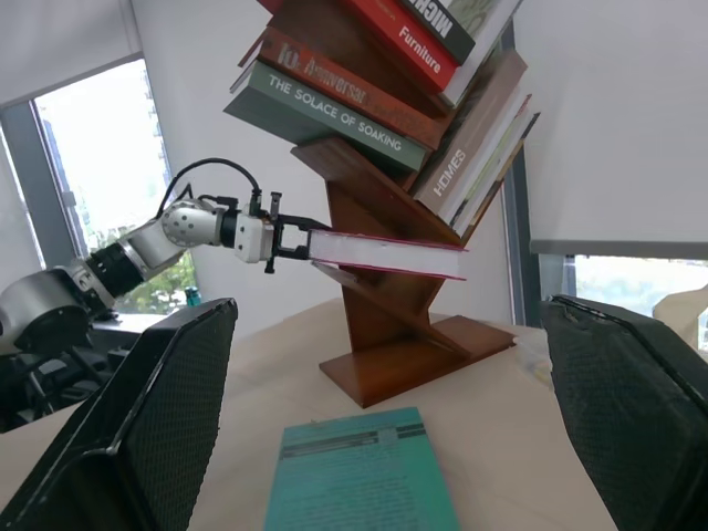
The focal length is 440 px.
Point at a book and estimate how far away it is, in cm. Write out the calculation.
Position in the image: (352, 472)
Endpoints: (276, 469), (439, 469)
Apparent span = 439 - 276 = 163 px
Real span ≈ 14.7 cm
Distance from the camera = focal length * real span / apparent span = 440 * 14.7 / 163 = 39.7 cm
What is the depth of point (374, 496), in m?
0.347
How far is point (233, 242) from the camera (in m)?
0.484
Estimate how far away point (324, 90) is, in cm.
41.8
